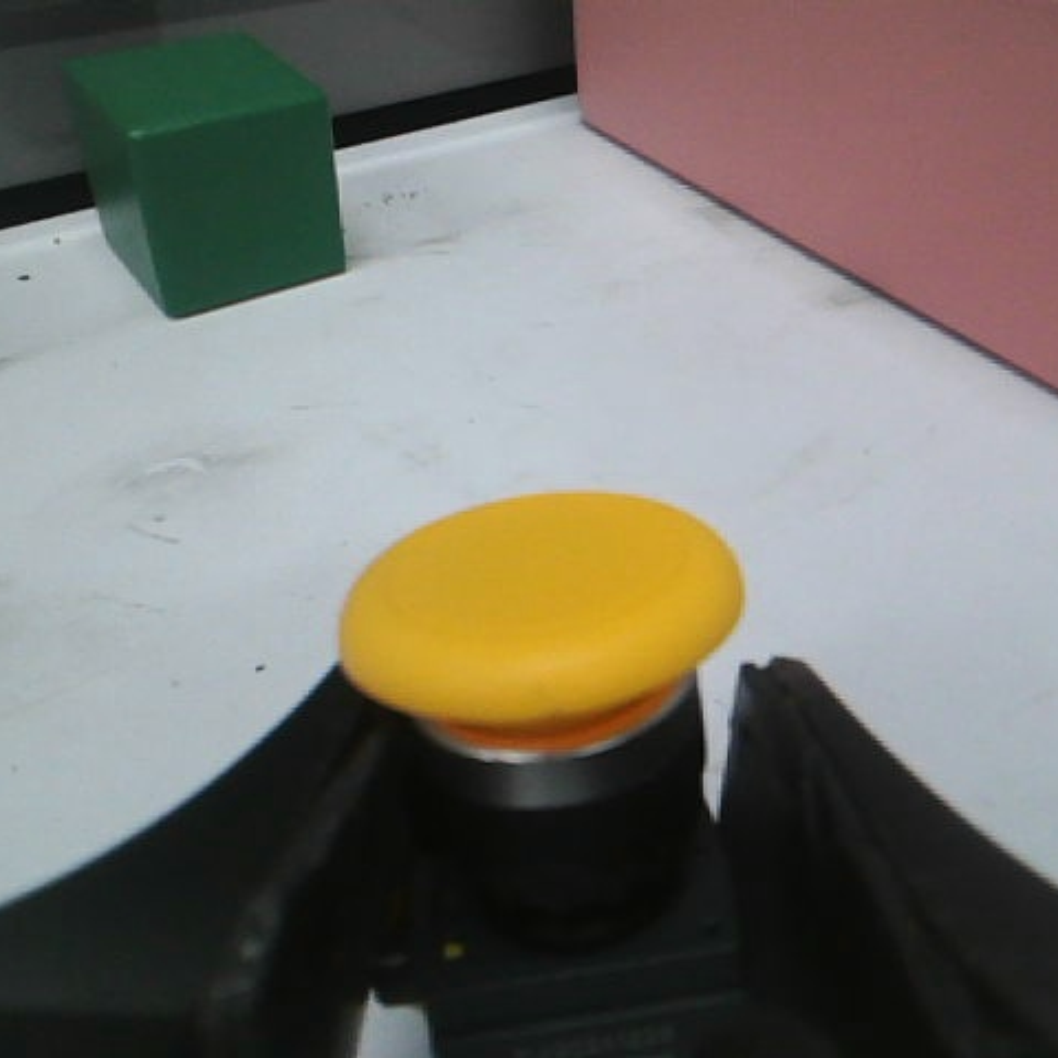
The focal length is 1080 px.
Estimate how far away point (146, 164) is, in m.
0.246
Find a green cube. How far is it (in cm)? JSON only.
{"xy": [208, 166], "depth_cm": 25.4}
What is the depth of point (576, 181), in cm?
34.3
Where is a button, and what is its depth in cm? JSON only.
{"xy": [543, 640], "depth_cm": 9.5}
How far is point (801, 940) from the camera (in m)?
0.095
